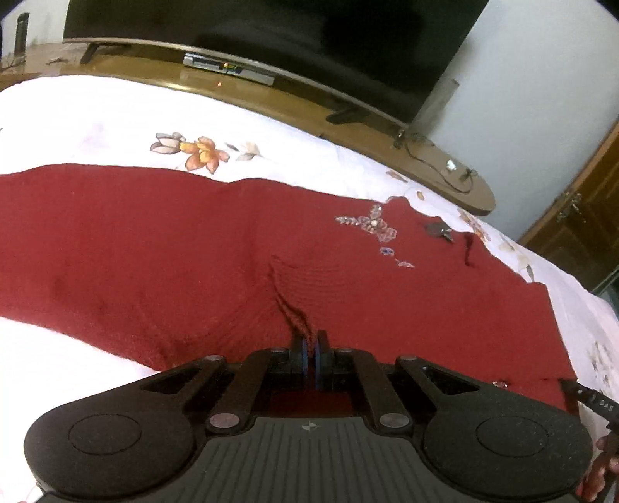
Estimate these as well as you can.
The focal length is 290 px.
Where along the depth axis is the dark red knitted garment seen at (x=162, y=247), counting from the camera? Roughly 15.0cm.
Out of the wooden TV stand seen at (x=294, y=104) and the white floral bedsheet seen at (x=96, y=112), which is closer in? I'd say the white floral bedsheet.
So how far away from us is the set-top box seen at (x=233, y=68) in this picture? Around 63.8cm.
What distance is the point at (x=351, y=266) from the camera at? Looks like 20.9cm.
Does the point at (x=245, y=488) appear closer to the camera than the large dark television seen at (x=271, y=34) in this picture? True or false? True.
Determine whether the point at (x=149, y=224) is located at a distance greater than 9.3cm from the camera. True or false? True.
The point at (x=231, y=57) is it farther from camera than the point at (x=337, y=365)? True or false? True.
